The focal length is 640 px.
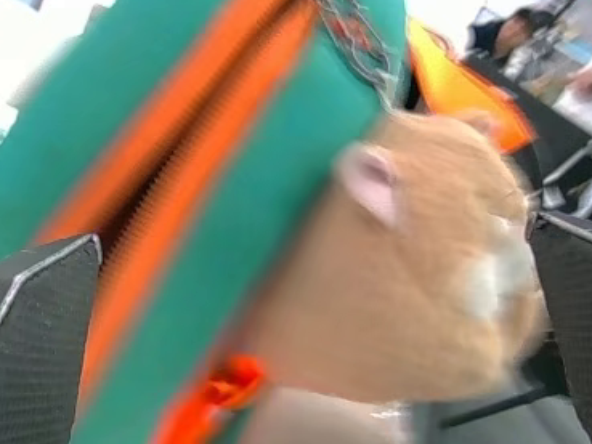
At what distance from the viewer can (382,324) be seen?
162mm

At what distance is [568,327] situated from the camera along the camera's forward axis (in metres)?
0.092

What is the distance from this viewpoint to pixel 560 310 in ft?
0.310

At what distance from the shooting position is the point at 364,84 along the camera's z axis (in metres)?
0.164

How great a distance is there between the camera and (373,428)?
1.373ft

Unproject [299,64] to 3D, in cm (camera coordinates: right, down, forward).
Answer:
(0.1, -3.8, 15.3)

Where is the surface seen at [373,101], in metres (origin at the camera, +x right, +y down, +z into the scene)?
(0.020, -0.031, 0.166)

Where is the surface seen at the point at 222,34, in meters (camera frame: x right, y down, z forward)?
(-0.017, -0.044, 0.146)

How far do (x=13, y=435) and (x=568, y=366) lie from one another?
0.243 ft

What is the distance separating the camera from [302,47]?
0.505ft

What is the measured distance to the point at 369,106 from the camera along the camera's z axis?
16.5 centimetres

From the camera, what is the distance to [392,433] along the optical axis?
426 mm

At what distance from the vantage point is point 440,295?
16.1 cm
